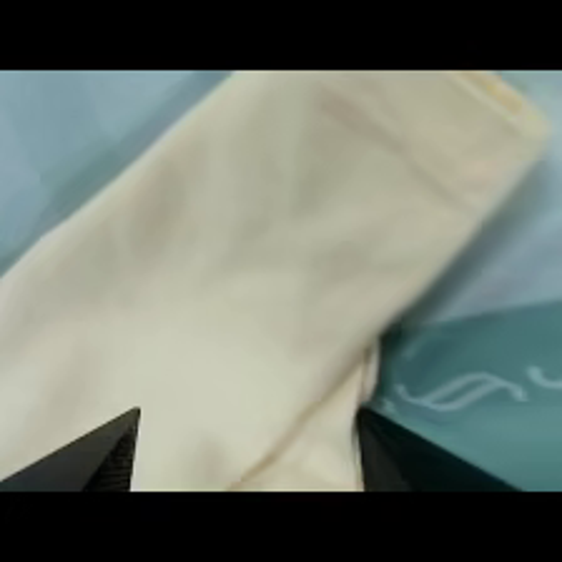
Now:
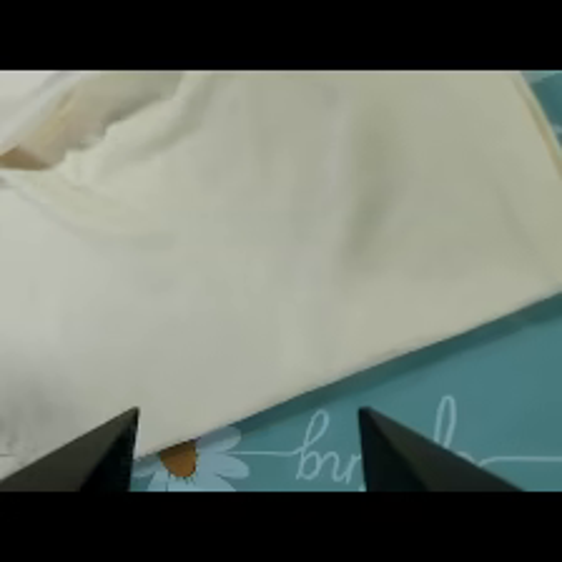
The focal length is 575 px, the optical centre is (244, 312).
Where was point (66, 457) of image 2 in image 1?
on the gripper
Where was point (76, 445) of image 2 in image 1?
on the gripper
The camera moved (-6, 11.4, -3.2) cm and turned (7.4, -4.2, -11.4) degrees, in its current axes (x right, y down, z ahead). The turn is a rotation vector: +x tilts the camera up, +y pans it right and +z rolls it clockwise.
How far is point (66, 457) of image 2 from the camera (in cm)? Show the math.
Same point in image 1: it moves with the camera, so can't triangulate
Depth ≈ 14.9 cm
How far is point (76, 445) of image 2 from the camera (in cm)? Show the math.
Same point in image 1: it moves with the camera, so can't triangulate
Depth ≈ 15.9 cm
